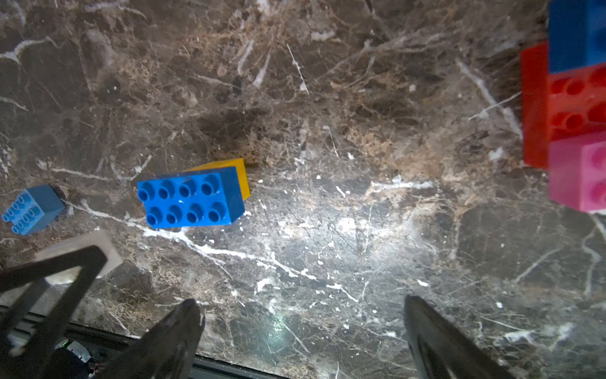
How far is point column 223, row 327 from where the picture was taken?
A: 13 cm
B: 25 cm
B
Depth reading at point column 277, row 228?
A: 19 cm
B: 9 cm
A
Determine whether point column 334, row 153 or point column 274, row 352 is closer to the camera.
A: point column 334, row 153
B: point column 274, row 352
A
